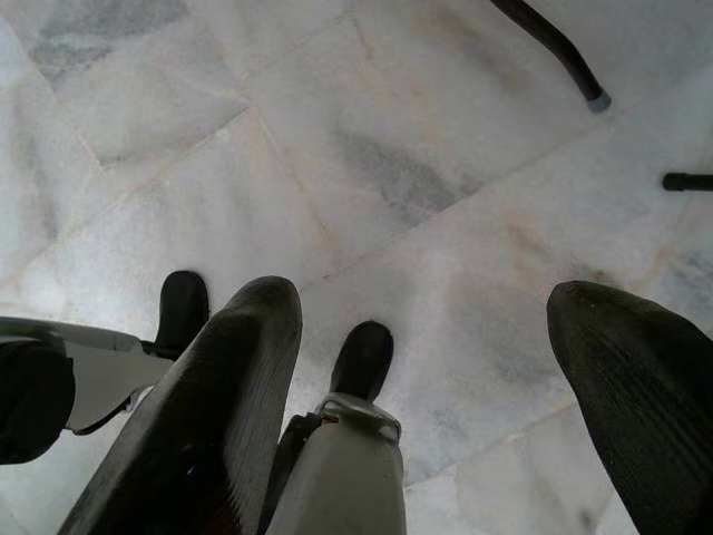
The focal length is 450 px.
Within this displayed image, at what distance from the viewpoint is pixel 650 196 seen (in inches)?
24.05

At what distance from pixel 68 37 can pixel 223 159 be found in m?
0.318

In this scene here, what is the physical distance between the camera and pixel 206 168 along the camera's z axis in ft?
2.179

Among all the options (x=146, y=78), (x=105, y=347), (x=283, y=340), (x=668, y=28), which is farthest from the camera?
(x=146, y=78)

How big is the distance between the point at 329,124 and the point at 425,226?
203mm

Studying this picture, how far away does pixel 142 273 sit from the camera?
67.4 centimetres

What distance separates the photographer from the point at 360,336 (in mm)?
639

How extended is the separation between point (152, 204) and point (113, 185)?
71 mm

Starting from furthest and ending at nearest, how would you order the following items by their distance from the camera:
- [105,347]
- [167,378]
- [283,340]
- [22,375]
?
1. [105,347]
2. [22,375]
3. [283,340]
4. [167,378]

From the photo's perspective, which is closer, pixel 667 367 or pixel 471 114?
pixel 667 367

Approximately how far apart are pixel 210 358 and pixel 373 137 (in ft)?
2.007

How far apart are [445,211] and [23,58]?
694 mm

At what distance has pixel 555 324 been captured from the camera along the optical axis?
0.097 m

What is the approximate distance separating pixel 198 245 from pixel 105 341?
0.906 ft

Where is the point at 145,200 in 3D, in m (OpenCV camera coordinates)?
(-0.319, -0.093, 0.674)

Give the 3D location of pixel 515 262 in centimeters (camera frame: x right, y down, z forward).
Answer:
(22.2, 0.1, 62.9)

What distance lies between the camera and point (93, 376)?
15.22 inches

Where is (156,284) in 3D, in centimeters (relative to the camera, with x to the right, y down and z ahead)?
(-30.0, 3.4, 67.1)

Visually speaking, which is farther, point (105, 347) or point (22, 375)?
point (105, 347)

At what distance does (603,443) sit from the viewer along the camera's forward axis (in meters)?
0.081

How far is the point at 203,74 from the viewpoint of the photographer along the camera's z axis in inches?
26.30

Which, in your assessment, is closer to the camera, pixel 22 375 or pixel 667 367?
pixel 667 367

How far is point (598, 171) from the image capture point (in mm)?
614
